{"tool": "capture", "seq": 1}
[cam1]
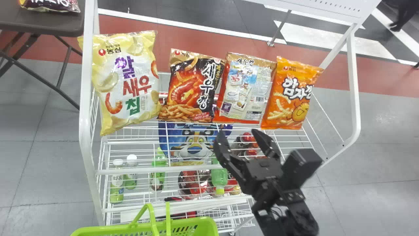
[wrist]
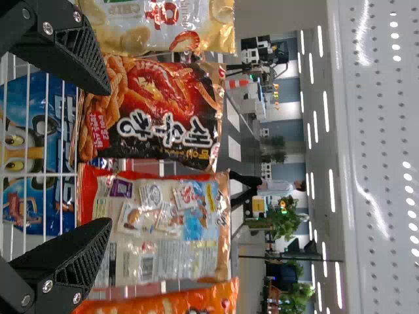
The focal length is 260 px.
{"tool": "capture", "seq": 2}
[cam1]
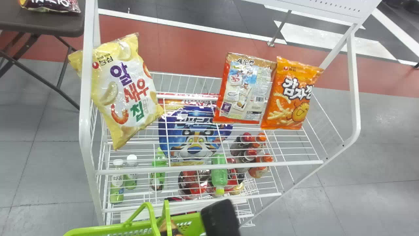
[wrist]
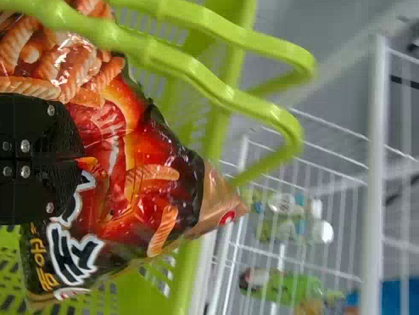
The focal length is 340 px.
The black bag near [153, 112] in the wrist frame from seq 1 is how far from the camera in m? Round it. 0.35
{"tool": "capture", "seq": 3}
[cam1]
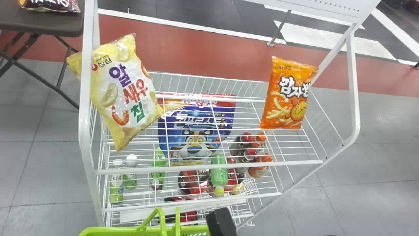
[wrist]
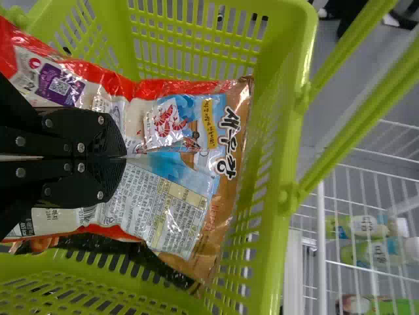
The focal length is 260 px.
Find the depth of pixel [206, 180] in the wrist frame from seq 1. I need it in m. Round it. 0.40
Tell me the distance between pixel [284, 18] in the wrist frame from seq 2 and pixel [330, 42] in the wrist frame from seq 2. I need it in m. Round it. 0.29
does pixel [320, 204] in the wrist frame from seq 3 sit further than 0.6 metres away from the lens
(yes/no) no
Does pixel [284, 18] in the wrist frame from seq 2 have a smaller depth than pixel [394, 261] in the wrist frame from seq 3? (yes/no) no
